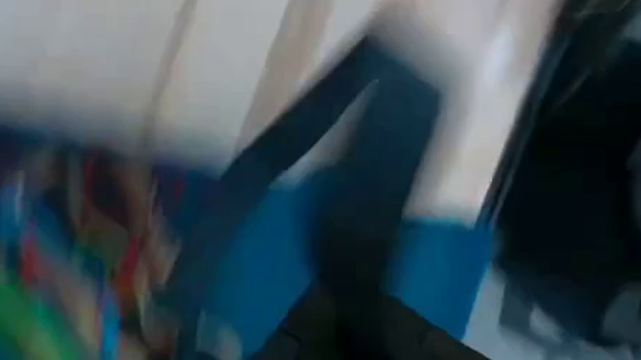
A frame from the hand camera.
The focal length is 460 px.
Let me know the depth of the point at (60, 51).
Roughly 18.7 cm

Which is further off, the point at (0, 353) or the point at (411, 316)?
The point at (0, 353)

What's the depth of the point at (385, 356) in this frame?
Roughly 6.7 cm

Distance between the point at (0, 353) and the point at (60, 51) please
Roughly 13.5 cm

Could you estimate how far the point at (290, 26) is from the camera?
Roughly 23.7 cm

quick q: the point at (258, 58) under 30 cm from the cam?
Yes

